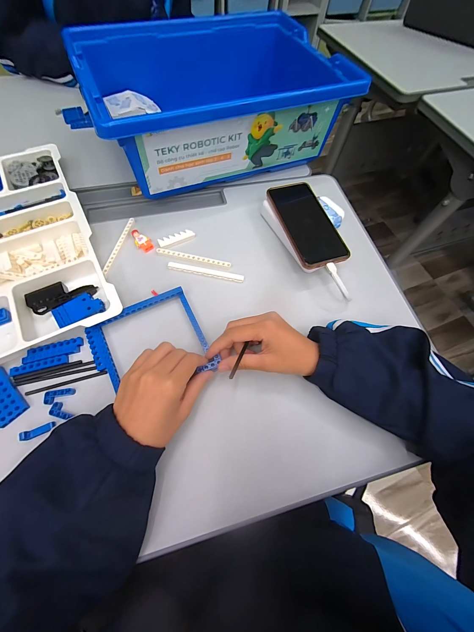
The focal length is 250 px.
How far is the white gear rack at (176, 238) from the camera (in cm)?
40.0
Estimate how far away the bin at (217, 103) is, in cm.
45.4
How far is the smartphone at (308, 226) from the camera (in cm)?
38.5
